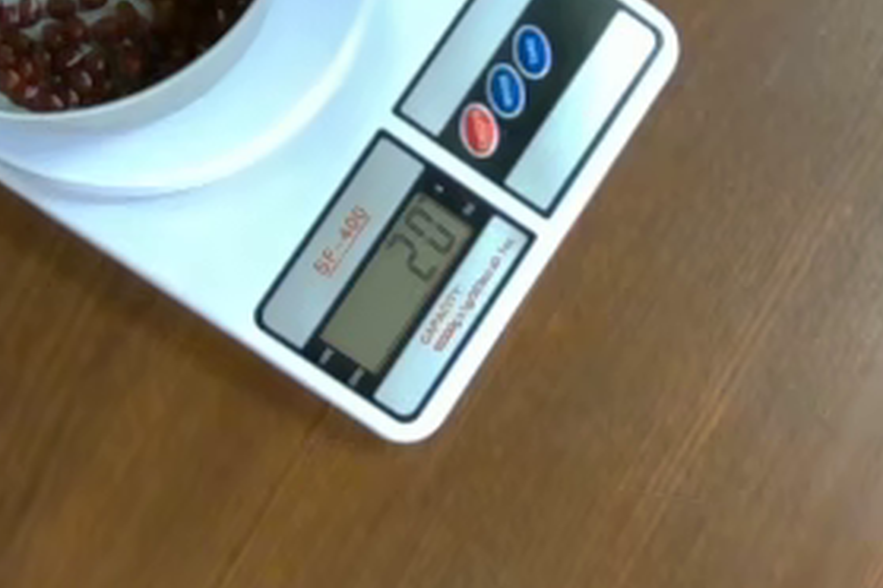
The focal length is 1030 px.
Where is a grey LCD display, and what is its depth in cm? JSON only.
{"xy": [422, 245], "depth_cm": 29.9}
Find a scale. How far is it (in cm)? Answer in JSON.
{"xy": [359, 197], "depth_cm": 29.8}
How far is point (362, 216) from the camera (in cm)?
29.7
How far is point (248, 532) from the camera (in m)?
0.308
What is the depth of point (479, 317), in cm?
30.0
